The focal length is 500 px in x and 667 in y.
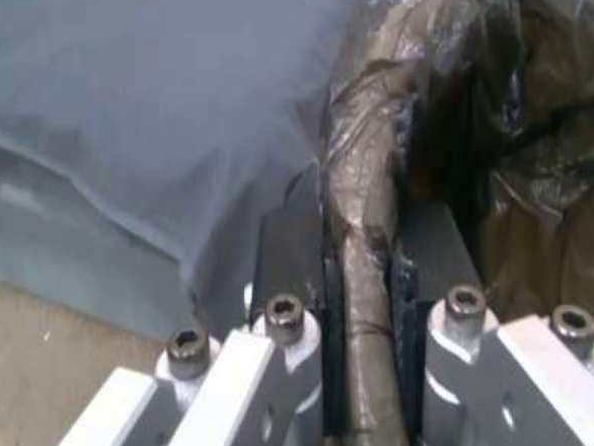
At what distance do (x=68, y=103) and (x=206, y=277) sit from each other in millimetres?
184

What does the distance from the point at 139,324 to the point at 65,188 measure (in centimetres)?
22.2

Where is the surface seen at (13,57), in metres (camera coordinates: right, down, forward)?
(-0.293, -0.129, 0.510)

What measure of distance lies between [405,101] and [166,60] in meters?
0.407

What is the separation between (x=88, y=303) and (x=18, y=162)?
23.3 centimetres

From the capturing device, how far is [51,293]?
2.326 ft

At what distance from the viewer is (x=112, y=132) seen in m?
0.445

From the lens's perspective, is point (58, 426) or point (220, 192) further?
point (58, 426)

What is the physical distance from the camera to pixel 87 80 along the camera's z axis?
18.84 inches

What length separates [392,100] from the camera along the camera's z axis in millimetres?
138

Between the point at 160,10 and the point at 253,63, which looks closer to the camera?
the point at 253,63

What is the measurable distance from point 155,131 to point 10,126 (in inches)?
5.80

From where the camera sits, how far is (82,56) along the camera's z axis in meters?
0.509

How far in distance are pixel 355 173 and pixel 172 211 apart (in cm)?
32.7

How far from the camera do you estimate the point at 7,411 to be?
0.631 metres

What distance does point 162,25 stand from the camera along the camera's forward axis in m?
0.551

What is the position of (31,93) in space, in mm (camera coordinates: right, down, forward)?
(-252, -92, 471)

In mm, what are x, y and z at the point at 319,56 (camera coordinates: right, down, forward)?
(25, -136, 536)

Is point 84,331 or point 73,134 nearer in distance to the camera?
point 73,134

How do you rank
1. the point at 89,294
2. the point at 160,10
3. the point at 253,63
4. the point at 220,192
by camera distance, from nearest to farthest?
1. the point at 220,192
2. the point at 253,63
3. the point at 160,10
4. the point at 89,294

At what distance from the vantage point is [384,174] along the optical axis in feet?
0.420

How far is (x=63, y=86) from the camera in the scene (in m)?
0.473

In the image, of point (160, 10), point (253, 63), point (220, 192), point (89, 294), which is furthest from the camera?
point (89, 294)
